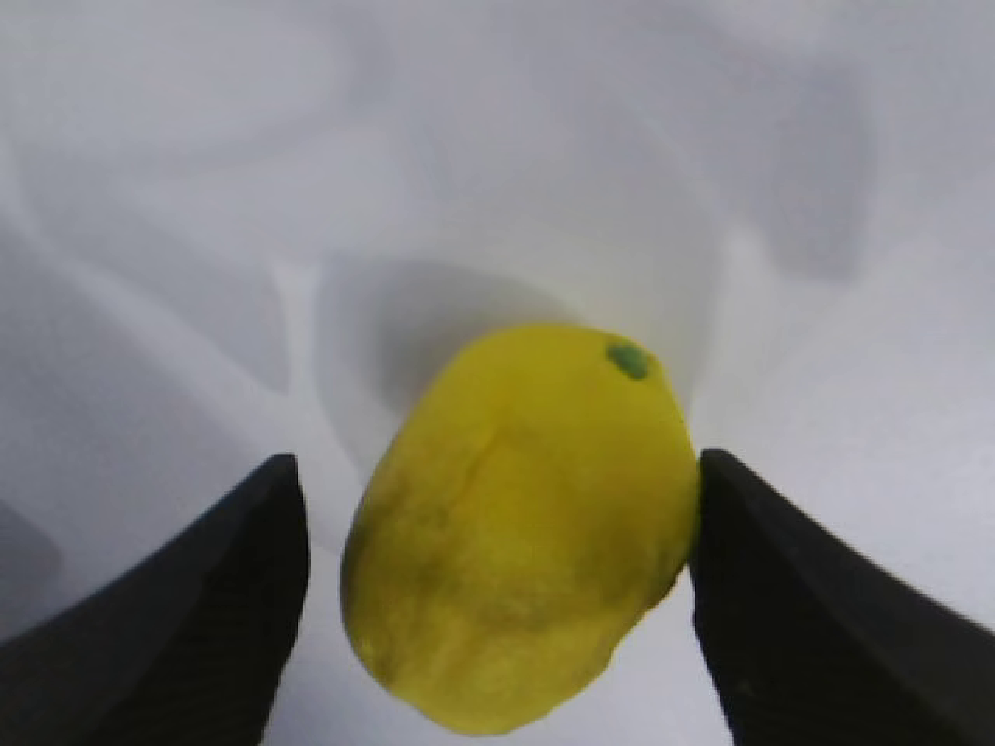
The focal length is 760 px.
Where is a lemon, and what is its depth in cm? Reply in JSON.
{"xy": [526, 519], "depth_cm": 9.6}
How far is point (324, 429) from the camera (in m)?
0.150
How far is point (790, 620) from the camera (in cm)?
8.4
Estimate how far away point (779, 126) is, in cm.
10.9
